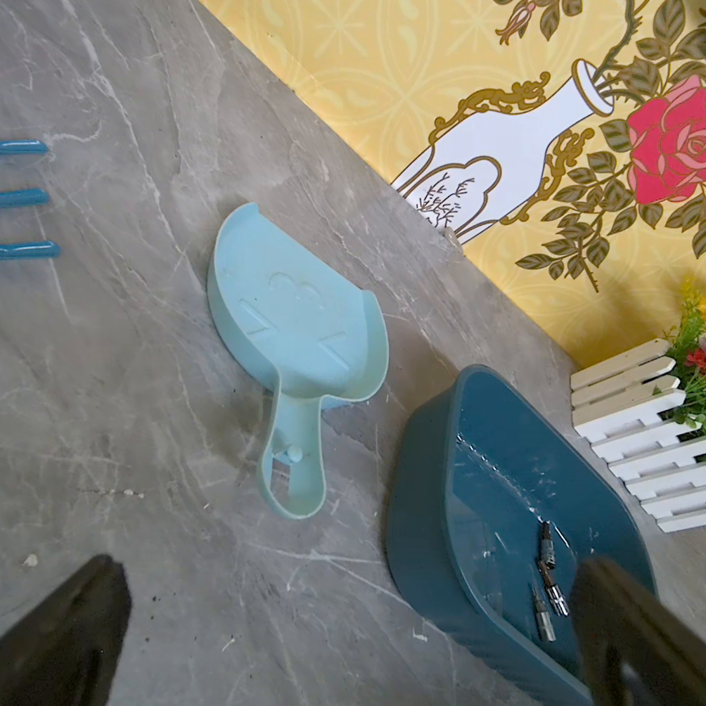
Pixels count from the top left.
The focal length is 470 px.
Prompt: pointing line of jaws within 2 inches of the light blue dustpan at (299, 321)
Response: nope

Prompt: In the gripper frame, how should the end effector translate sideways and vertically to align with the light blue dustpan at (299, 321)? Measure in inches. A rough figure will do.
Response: left 1 inch, down 3 inches

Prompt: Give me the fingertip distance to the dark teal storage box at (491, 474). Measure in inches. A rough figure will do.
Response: 14 inches

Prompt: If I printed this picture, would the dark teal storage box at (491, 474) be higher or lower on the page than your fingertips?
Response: higher

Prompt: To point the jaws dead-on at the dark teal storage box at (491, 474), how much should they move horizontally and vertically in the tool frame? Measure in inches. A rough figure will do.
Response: right 5 inches, down 8 inches

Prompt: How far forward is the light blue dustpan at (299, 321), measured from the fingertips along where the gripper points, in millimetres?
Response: 237 millimetres

